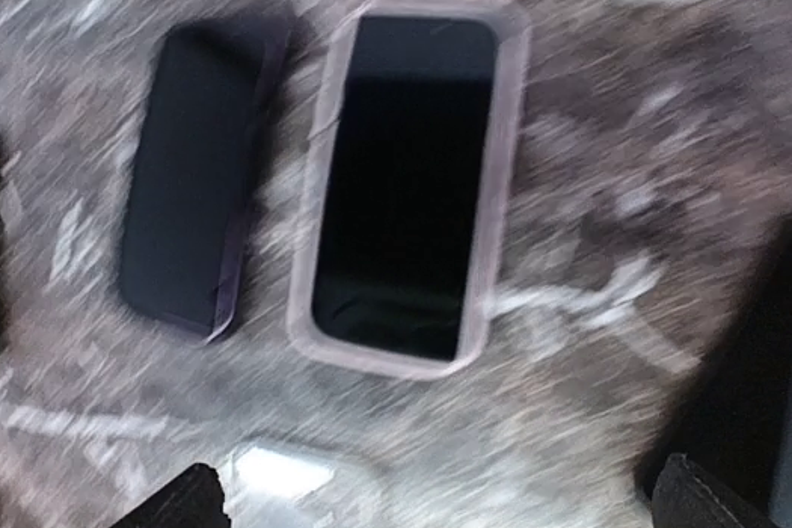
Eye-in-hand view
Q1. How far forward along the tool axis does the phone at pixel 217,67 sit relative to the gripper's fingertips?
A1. 172 mm from the fingertips.

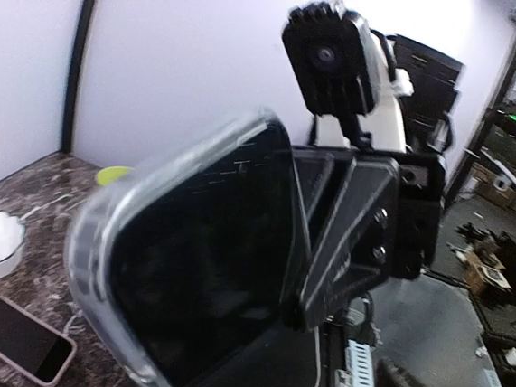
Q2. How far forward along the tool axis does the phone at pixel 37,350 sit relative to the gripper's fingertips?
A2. 133 mm from the fingertips.

